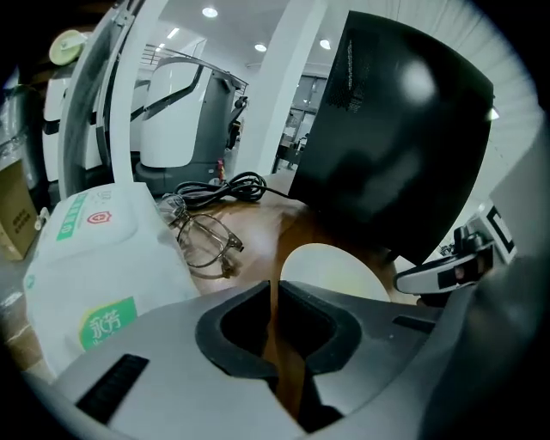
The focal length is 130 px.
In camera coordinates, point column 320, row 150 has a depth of thirty centimetres.
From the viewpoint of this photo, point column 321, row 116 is twenty-six centimetres away.
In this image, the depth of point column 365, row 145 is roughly twenty-five centimetres.
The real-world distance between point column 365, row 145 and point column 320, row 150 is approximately eleven centimetres.
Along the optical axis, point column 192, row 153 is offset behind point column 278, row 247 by eighty-five centimetres.
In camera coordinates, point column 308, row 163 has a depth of thirty-two centimetres.
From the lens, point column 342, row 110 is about twenty-four centimetres away.
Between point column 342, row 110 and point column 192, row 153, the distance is one hundred thirty-six centimetres.
